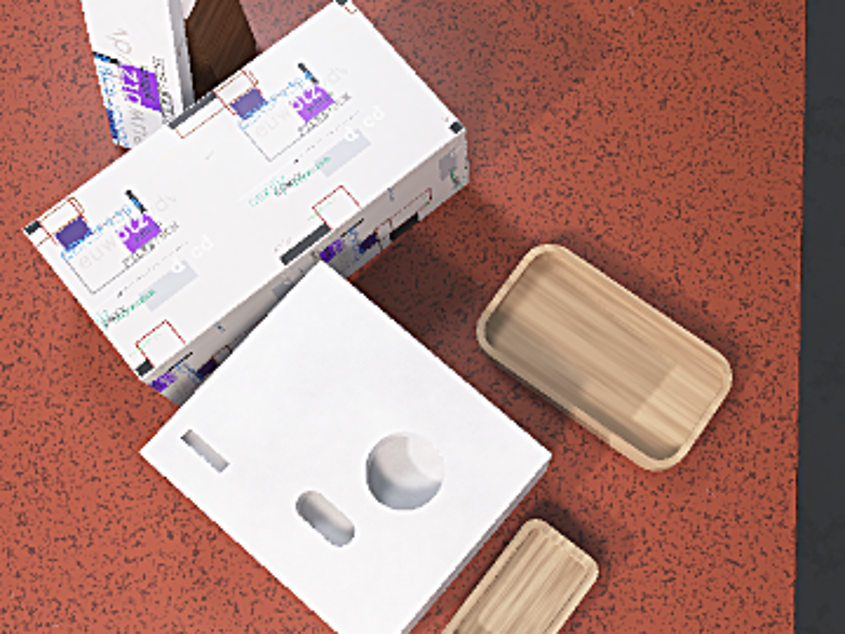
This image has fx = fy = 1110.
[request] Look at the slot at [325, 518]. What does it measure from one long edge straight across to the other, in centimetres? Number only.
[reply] 1.8
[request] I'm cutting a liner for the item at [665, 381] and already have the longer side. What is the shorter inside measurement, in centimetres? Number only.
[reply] 8.0
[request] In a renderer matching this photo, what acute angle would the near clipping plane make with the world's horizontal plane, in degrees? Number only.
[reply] 16
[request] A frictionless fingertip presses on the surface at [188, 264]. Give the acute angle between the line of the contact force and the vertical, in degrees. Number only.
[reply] 0
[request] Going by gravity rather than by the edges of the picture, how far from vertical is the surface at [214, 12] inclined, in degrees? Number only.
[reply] 0
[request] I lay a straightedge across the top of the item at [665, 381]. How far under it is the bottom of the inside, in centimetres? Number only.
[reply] 1.2
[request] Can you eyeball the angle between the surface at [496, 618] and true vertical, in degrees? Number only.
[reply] 90
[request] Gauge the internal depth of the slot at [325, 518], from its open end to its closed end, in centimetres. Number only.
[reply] 1.6
